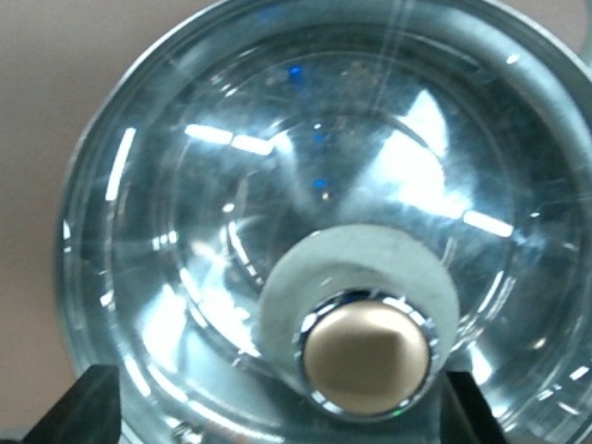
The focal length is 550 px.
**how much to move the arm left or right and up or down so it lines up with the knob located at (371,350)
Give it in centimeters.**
right by 2.7 cm / up by 1.6 cm

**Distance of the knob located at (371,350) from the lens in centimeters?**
16.0 cm

